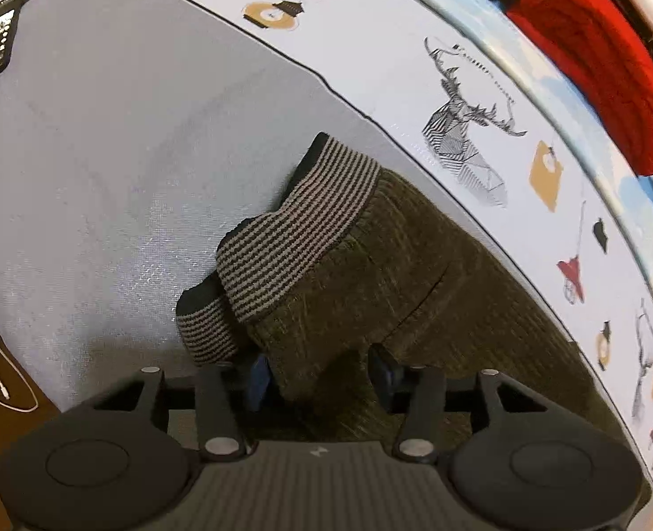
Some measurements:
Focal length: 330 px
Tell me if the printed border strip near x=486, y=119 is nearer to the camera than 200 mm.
No.

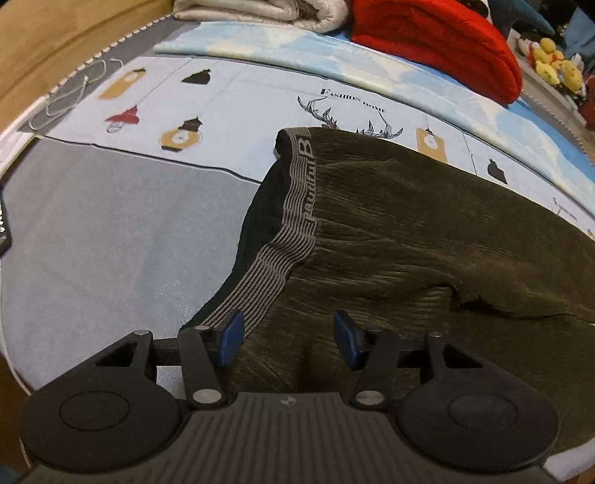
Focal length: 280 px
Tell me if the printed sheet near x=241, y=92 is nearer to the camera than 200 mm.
No.

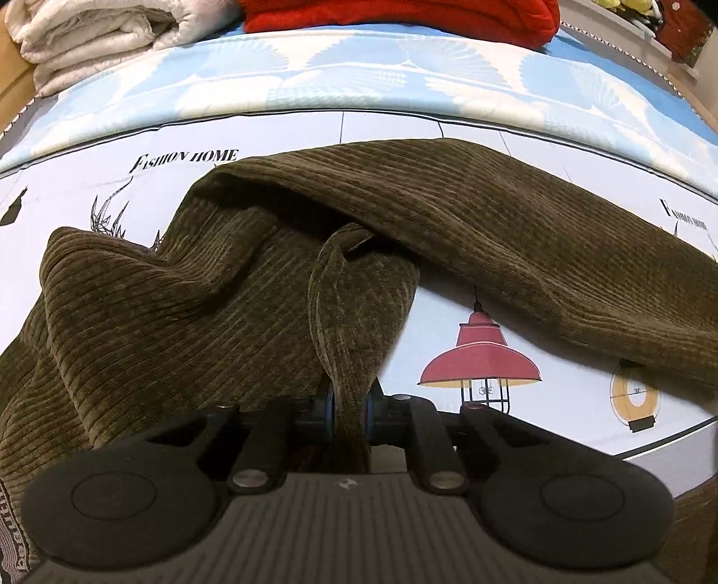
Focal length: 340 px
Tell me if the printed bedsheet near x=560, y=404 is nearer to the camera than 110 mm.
No.

